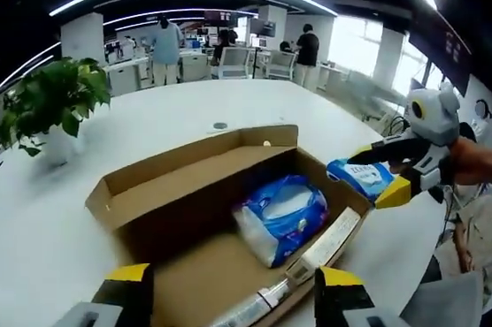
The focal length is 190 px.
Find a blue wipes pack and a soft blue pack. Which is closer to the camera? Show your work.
Blue wipes pack: pixel (366, 173), depth ≈ 33.5 cm
Soft blue pack: pixel (284, 217), depth ≈ 22.5 cm
Comparison: 22.5 < 33.5
Closer to the camera: soft blue pack
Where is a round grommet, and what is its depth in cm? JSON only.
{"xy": [220, 126], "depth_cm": 50.4}
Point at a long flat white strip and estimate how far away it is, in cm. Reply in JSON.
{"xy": [298, 275], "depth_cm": 19.2}
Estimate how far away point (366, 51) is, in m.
2.625
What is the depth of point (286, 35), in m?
4.068
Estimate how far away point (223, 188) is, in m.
0.230
